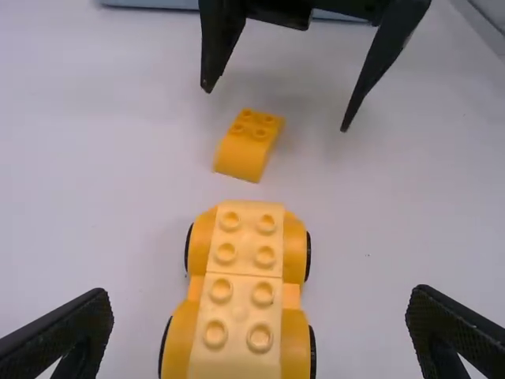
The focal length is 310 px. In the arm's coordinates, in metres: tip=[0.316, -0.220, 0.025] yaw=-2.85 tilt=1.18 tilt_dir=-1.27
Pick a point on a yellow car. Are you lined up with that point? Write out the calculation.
Yellow car: pixel (243, 272)
Spot straight below the gripper: (261, 329)
Gap right in the picture ≈ -0.008 m
Gap up in the picture ≈ 0.022 m
Picture right, in the arm's axes = (cos(yaw), sin(yaw)) = (cos(-2.85), sin(-2.85)) = (-0.958, -0.287)
Picture up, in the arm's axes = (-sin(yaw), cos(yaw)) = (0.287, -0.958)
Move = gap right * picture right + gap up * picture up = -0.008 * (-0.958, -0.287) + 0.022 * (0.287, -0.958) = (0.014, -0.019) m
Target = tip + move = (0.316, -0.220) + (0.014, -0.019) = (0.330, -0.239) m
Distance to move = sqrt(0.014^2 + (-0.019)^2) = 0.024 m
Lined up (within 0.02 m)? 0.024 >= 0.02, so no
